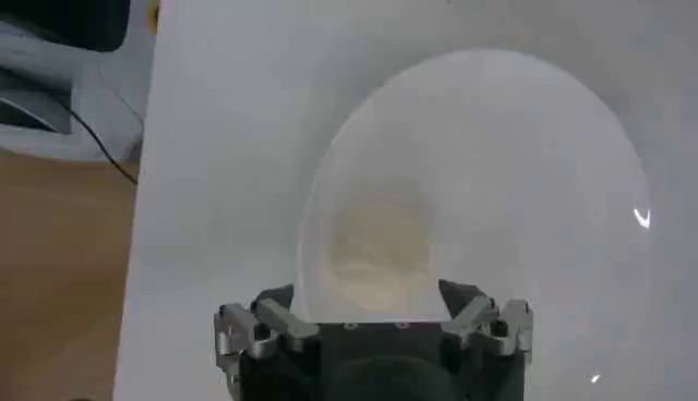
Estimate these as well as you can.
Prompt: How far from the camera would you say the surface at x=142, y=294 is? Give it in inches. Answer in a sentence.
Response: The estimated depth of the surface at x=142, y=294 from the camera is 10.2 inches.

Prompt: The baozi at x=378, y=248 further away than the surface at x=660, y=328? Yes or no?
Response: no

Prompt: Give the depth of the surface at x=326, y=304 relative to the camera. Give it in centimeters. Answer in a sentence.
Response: Measured from the camera, the surface at x=326, y=304 is 27.6 centimeters away.

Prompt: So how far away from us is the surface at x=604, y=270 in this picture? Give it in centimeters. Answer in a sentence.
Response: The surface at x=604, y=270 has a depth from the camera of 32.3 centimeters.

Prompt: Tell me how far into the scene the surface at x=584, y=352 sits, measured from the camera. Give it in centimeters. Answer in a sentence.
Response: The distance between the lens and the surface at x=584, y=352 is 32.3 centimeters.

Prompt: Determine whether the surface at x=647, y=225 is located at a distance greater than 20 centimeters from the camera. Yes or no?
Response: yes

